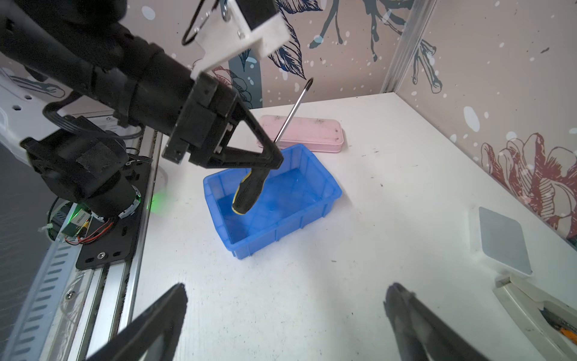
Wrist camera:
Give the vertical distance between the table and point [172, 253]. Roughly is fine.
Measured up from the table, point [172, 253] is at 0cm.
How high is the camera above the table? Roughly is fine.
The lens's height over the table is 32cm.
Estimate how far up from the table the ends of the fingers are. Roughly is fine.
The tool tip's height over the table is 21cm.
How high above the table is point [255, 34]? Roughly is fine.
Relative to the table, the height of point [255, 34] is 26cm.
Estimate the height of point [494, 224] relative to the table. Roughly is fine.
Measured up from the table, point [494, 224] is at 2cm.
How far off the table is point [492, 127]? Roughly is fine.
Relative to the table, the height of point [492, 127] is 6cm.
